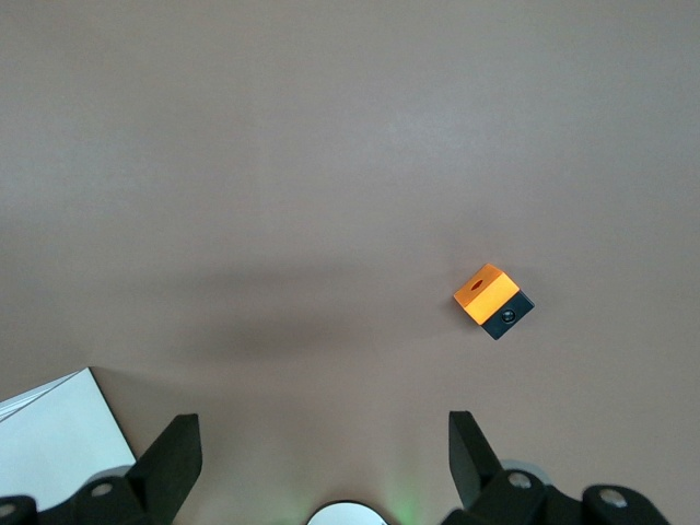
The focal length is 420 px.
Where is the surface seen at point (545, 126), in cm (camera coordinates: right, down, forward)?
(26.8, -19.2, 58.5)

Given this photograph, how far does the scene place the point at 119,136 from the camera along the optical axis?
0.606 metres

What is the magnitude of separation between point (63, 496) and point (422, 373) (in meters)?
0.511

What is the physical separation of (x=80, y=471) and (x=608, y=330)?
30.94 inches

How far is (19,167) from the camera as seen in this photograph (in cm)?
61.8

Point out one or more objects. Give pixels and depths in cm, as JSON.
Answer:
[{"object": "cabinet", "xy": [56, 432], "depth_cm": 56.7}]

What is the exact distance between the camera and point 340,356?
2.143 ft

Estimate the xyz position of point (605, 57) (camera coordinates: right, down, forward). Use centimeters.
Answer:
(34.2, -28.0, 56.7)

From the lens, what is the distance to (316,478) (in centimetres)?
69.2

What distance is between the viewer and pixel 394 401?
0.664 metres

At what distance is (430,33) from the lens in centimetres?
56.9

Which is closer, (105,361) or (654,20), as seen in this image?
(654,20)

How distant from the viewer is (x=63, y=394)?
1.975 ft

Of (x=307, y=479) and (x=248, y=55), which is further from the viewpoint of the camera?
(x=307, y=479)

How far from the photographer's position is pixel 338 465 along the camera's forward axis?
0.687 m

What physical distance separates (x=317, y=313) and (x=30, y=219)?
0.456 metres

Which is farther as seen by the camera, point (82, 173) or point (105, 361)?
point (105, 361)

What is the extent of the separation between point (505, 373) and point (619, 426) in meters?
0.203
